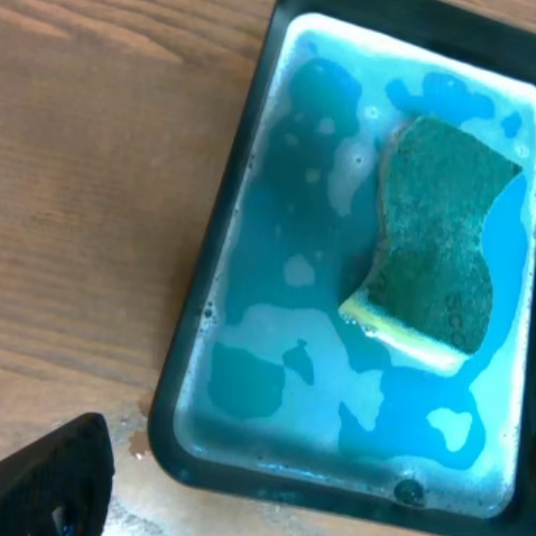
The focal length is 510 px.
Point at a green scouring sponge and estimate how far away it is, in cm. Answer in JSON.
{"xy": [421, 301], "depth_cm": 24.2}
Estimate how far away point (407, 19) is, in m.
0.287
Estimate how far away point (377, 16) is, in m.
0.289
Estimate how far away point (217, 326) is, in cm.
24.7
